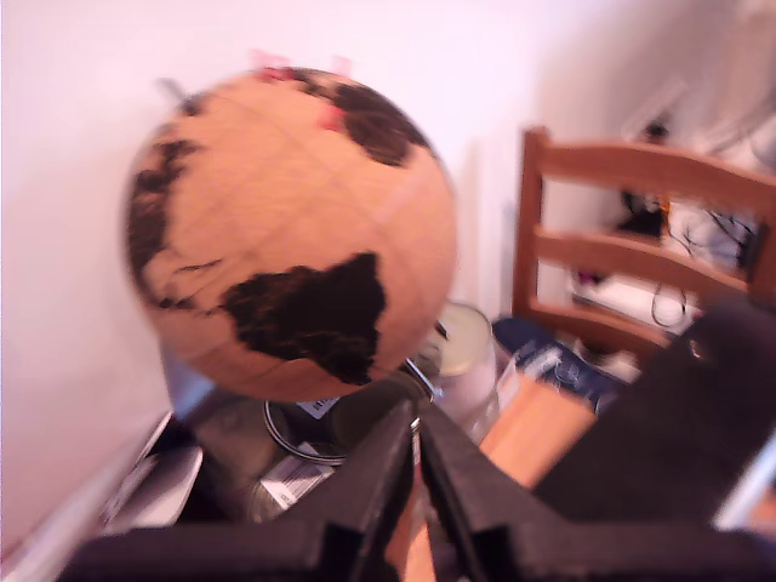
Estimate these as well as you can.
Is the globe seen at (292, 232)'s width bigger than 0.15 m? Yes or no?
yes

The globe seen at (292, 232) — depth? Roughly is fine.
0.30 m

